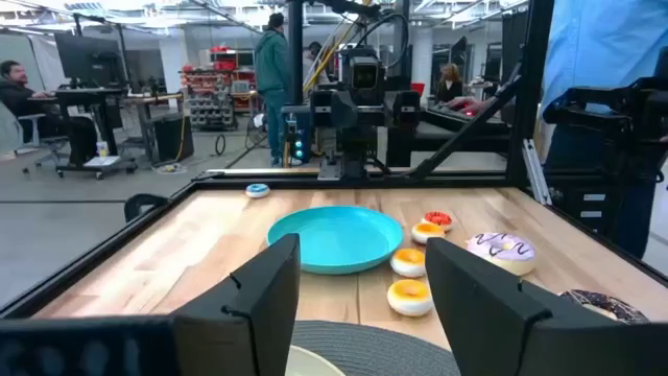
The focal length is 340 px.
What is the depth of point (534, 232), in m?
0.511
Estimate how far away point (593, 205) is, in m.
0.746
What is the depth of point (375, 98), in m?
0.573
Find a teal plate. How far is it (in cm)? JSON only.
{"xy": [351, 236], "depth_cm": 49.8}
